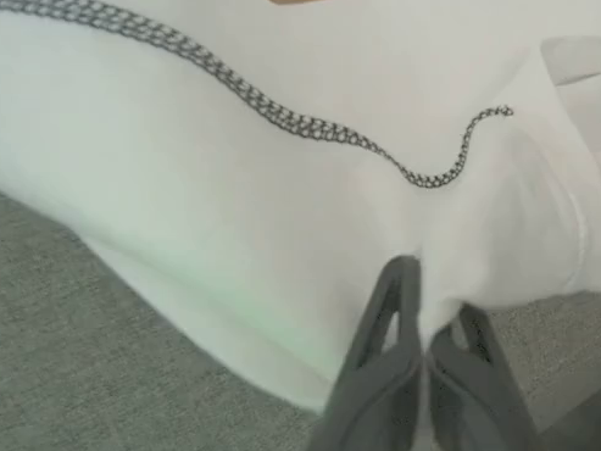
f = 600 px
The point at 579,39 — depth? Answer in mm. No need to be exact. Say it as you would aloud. Two hundred five millimetres
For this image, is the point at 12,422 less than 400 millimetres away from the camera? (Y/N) Y
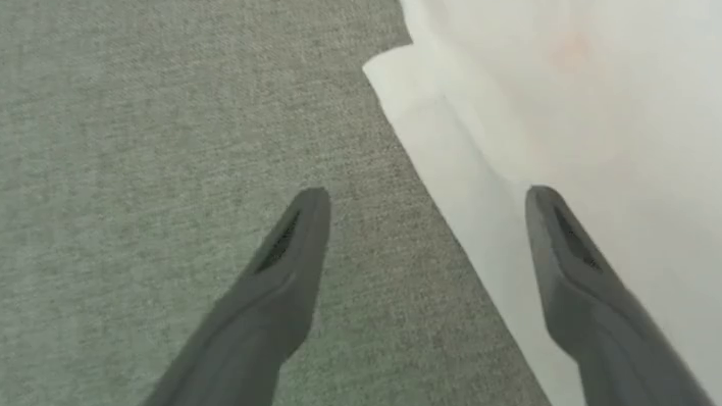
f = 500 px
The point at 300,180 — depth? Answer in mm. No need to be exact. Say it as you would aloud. One hundred thirty-three millimetres
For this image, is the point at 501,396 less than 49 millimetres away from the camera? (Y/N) N
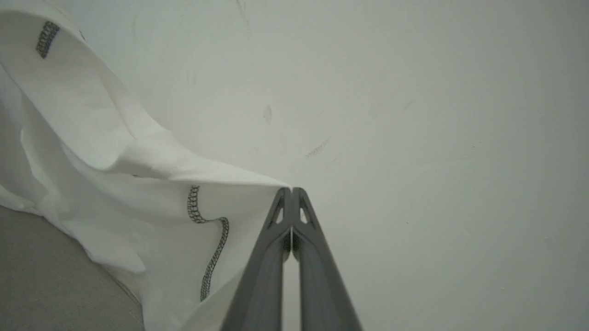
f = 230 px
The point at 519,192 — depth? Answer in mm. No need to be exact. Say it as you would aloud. One hundred seventy-nine millimetres
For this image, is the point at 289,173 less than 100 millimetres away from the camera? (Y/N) N
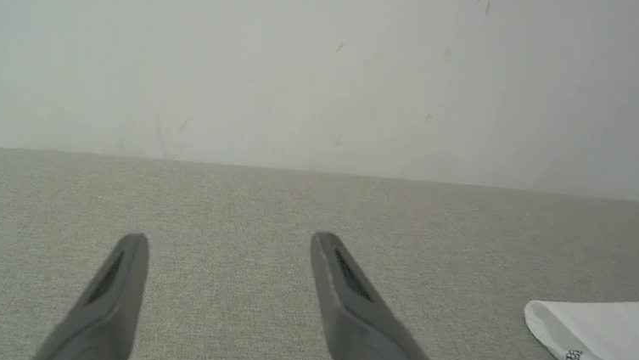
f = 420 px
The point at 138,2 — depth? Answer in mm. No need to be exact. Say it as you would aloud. Four hundred eighty-seven millimetres
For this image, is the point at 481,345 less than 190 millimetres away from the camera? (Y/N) N
